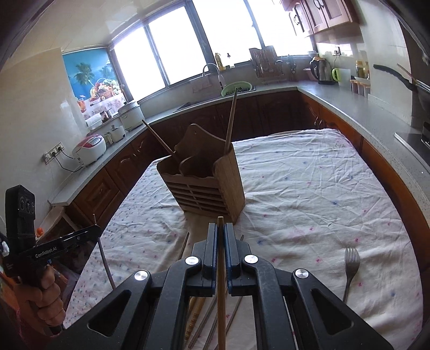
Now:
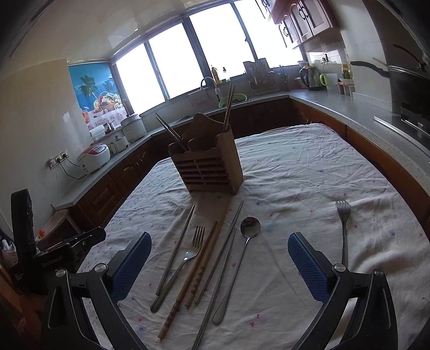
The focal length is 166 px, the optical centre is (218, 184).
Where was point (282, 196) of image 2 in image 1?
[288, 237]
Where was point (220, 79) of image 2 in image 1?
[224, 65]
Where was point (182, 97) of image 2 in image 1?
[183, 83]
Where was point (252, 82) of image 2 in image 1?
[258, 70]
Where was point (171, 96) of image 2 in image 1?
[171, 82]
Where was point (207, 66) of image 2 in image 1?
[210, 51]
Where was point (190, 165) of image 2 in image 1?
[182, 188]
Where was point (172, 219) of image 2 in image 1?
[164, 247]
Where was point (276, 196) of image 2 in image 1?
[281, 235]
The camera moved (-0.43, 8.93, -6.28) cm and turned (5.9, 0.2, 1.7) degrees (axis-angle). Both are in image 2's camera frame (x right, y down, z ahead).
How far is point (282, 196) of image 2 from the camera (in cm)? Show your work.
Same point in image 1: (288, 237)
Lens distortion: too large to triangulate
Estimated depth ≈ 31.4 cm
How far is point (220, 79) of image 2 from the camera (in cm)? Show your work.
Same point in image 1: (224, 65)
Lens distortion: too large to triangulate
Estimated depth ≈ 170.0 cm
